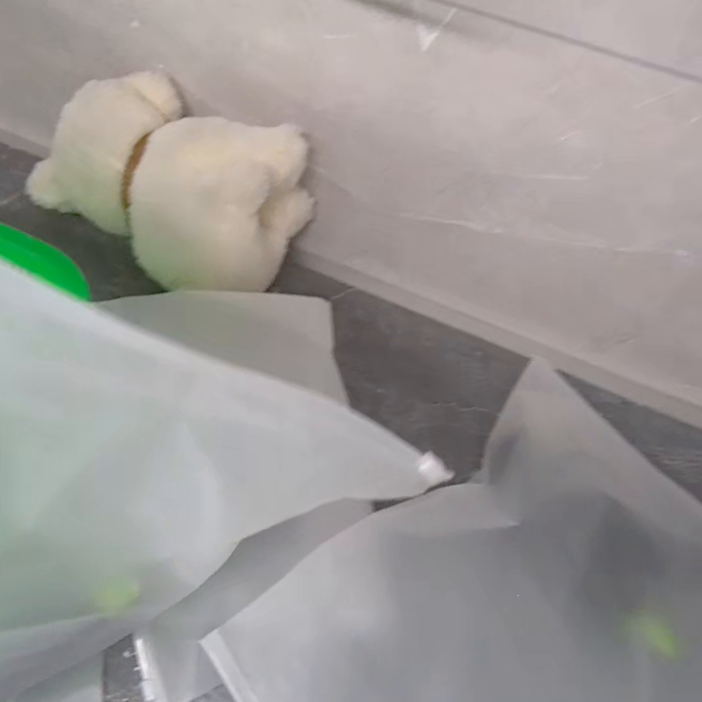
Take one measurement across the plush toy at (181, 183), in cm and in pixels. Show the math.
Actual size ~ 22.0 cm
Edge pixels: (58, 123), (291, 237)
Apparent size = sqrt((291 - 58)**2 + (237 - 123)**2) = 259 px
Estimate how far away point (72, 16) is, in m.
0.565
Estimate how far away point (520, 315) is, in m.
0.575
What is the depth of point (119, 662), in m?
0.398
